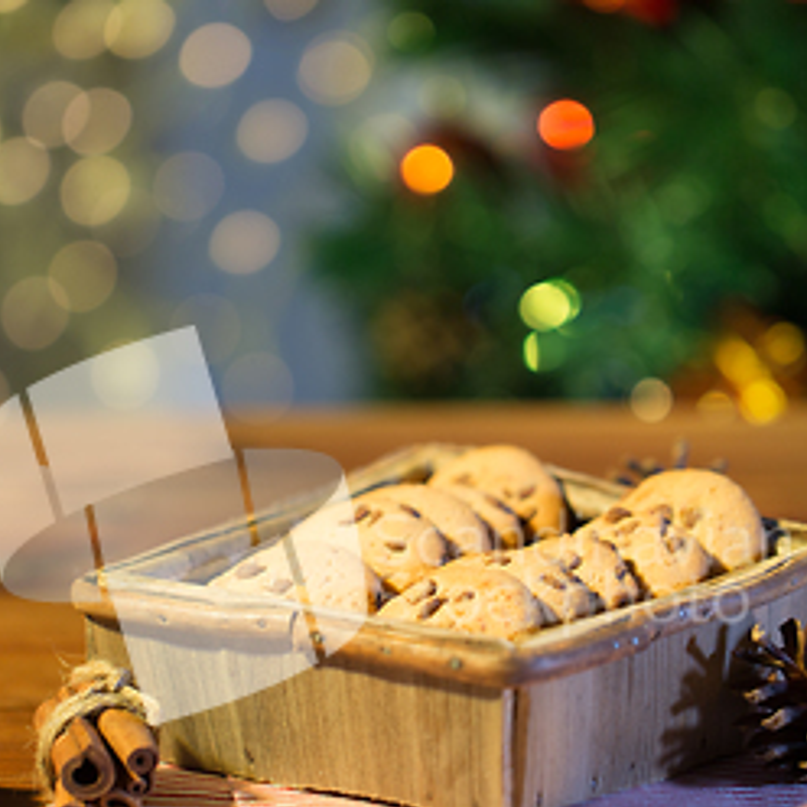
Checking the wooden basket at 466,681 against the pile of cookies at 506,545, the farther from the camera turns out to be the pile of cookies.
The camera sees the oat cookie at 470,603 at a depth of 65.5 cm.
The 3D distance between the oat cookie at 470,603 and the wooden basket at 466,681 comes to 3.5 cm.
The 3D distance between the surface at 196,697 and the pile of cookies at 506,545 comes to 12.5 cm.
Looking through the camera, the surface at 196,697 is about 69.1 cm away.
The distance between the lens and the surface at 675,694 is 67.6 cm.
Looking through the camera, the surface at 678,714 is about 68.0 cm away.
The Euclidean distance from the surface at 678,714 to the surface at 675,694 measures 0.8 cm.
